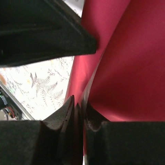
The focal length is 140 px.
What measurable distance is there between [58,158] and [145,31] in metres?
0.132

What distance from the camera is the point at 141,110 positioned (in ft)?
0.569

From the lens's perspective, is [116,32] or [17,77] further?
[17,77]

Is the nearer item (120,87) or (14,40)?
(14,40)

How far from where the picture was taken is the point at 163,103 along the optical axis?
0.155 meters

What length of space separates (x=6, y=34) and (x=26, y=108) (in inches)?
14.39

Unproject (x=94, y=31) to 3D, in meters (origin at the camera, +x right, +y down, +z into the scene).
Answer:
(0.011, -0.048, 0.127)

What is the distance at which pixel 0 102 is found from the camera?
1.510 feet

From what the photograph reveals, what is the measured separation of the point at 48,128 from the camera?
41mm

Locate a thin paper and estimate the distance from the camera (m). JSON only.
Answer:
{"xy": [140, 68], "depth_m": 0.152}

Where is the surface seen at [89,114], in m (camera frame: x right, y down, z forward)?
(0.005, 0.022, 0.093)

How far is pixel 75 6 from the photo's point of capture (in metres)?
0.170

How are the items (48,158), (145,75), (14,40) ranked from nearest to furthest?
(48,158) → (14,40) → (145,75)

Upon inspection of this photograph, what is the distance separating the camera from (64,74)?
0.239 meters

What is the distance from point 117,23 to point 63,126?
111 millimetres

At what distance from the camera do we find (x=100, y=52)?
132mm

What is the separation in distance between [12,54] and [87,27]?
0.234 feet

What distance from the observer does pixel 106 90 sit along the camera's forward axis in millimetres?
180
